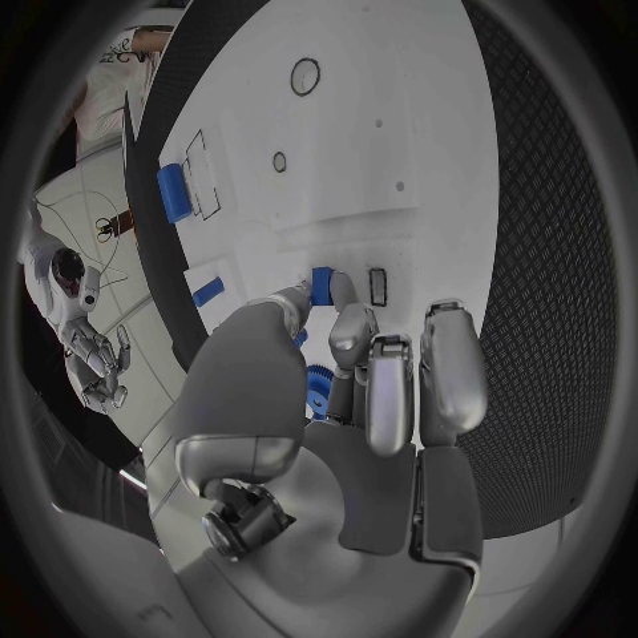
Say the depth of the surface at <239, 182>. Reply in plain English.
From the lens, the surface at <239, 182> is about 0.130 meters away.
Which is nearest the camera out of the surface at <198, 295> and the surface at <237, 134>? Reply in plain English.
Between the surface at <198, 295> and the surface at <237, 134>, the lens is nearest to the surface at <237, 134>.
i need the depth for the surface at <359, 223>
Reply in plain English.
Relative to the camera, the surface at <359, 223> sits at a depth of 0.106 meters.
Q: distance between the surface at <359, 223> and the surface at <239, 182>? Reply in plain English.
As the crow flies, the surface at <359, 223> to the surface at <239, 182> is 0.109 meters.
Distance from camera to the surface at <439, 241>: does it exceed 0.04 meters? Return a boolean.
True
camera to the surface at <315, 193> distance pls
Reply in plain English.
The estimated depth of the surface at <315, 193> from the camera is 0.104 meters.
